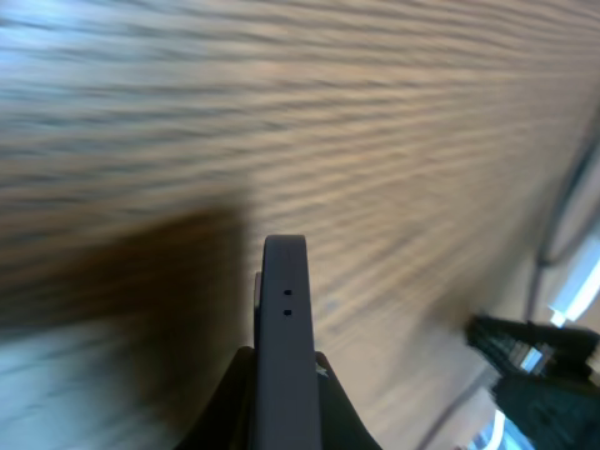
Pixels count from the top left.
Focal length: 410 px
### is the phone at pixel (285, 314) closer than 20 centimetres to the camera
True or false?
true

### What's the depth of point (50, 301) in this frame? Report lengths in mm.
71 millimetres

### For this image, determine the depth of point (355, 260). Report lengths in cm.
13.4 centimetres

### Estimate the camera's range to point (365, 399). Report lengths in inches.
8.2 inches

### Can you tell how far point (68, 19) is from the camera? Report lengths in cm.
5.3 centimetres

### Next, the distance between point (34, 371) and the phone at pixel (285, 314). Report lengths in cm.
5.0 centimetres

